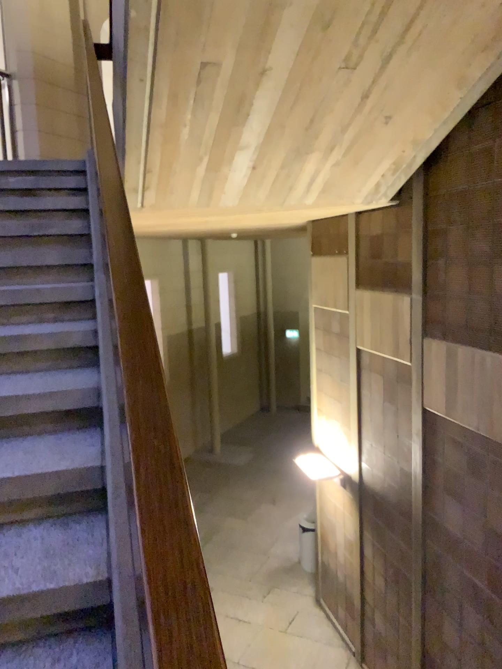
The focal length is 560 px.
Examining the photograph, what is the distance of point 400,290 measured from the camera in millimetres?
4797

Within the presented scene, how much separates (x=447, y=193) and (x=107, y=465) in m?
3.49

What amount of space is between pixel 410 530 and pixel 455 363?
5.73 feet

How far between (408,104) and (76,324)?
2498 millimetres

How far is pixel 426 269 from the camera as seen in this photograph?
444 centimetres

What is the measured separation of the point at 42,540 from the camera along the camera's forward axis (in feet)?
4.76

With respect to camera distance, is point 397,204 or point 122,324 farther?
point 397,204

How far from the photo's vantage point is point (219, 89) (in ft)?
10.2

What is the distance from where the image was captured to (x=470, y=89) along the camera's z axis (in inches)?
135

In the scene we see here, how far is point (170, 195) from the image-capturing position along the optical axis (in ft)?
13.9

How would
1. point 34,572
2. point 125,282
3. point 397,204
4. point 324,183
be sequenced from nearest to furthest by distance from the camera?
point 125,282 → point 34,572 → point 324,183 → point 397,204

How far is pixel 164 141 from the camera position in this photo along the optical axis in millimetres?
3463

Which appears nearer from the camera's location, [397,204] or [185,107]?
[185,107]

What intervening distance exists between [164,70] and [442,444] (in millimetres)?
3314

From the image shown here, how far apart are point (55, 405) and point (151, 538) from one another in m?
1.53

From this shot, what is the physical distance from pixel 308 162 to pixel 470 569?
3195 millimetres

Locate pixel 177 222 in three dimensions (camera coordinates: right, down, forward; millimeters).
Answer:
(-641, -935, 4992)

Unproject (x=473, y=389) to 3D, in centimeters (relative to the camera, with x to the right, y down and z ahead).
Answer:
(155, 43, 390)

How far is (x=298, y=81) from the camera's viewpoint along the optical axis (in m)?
3.14

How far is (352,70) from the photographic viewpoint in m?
3.12

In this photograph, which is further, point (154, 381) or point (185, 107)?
point (185, 107)

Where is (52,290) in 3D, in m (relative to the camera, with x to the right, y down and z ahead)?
(-0.88, -0.17, 2.50)

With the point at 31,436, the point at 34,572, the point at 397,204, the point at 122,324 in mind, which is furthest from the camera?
the point at 397,204
